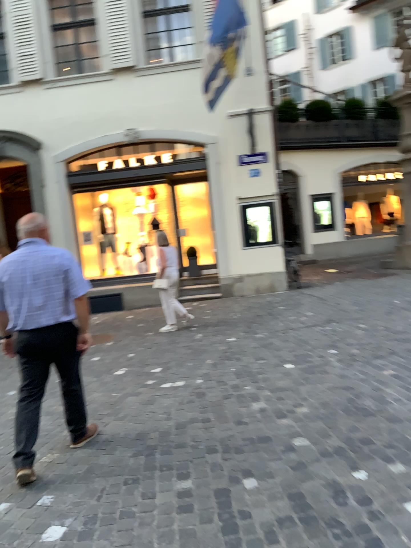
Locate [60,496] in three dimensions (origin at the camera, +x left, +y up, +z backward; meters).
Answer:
(0.83, -1.31, -2.61)

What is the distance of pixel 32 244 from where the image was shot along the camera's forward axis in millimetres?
3010

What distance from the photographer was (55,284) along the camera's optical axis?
294cm

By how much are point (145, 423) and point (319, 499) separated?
159 cm

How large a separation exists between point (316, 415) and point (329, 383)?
648mm

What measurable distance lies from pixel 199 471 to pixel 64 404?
1.12 meters

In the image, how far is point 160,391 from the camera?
4191 millimetres

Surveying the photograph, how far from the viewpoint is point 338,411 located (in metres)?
3.22

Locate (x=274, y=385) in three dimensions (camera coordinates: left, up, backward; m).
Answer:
(-0.60, -1.01, -3.92)

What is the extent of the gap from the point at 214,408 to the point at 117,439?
2.55 ft

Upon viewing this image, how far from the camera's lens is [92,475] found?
2799mm

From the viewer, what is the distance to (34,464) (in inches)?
119

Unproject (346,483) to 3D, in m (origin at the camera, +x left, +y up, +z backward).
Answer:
(-0.73, -1.11, -2.35)

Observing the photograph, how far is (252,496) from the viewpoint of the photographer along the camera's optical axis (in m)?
2.35

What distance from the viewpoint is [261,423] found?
3.19 meters

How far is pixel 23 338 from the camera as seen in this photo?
2.89 metres
